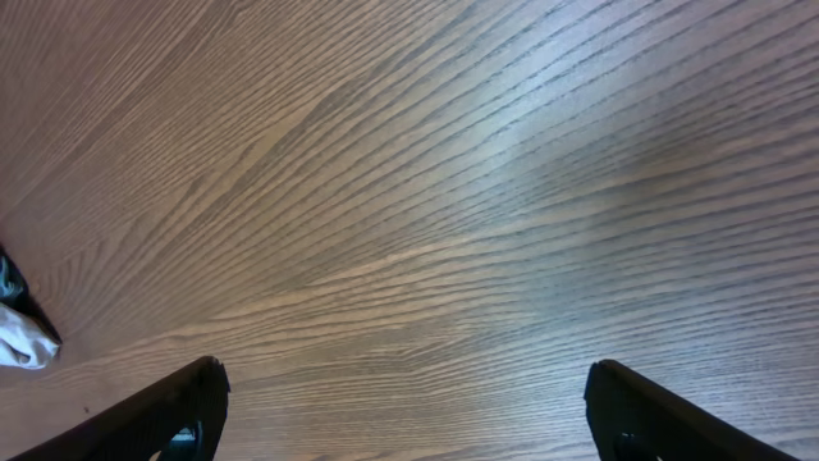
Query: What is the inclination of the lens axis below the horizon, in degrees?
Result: 61 deg
